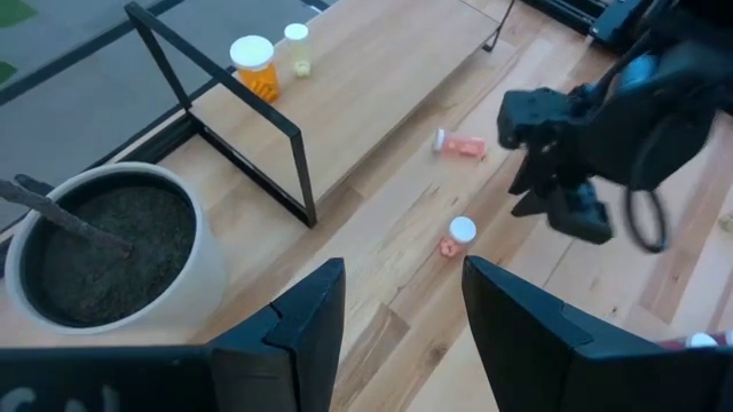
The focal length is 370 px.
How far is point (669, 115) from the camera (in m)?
0.216
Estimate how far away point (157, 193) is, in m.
0.311
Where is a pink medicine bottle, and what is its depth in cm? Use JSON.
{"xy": [454, 143], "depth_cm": 49.9}
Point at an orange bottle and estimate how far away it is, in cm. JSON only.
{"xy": [253, 49], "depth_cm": 39.5}
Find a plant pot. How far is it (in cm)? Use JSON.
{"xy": [87, 293], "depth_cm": 27.4}
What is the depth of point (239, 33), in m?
1.720
